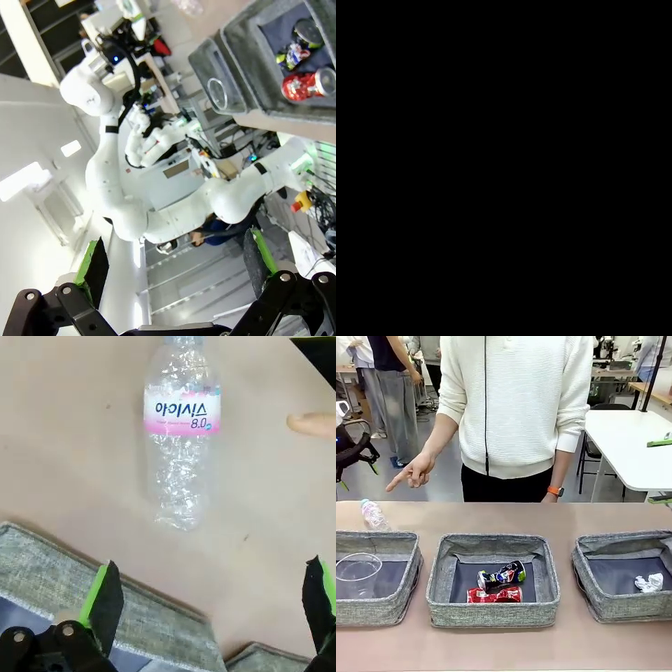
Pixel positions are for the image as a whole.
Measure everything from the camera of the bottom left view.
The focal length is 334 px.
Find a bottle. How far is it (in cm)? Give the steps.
Pixel: (181, 429)
Edge pixels: (142, 420), (220, 420)
Size in the image = 220 - 142 = 78 px
Physical size ~ 5.7 cm
Depth = focal length * physical size / size in the image = 334 * 5.7 / 78 = 24.4 cm
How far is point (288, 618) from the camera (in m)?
0.410
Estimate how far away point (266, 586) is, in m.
0.376
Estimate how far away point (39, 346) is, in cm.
23.4
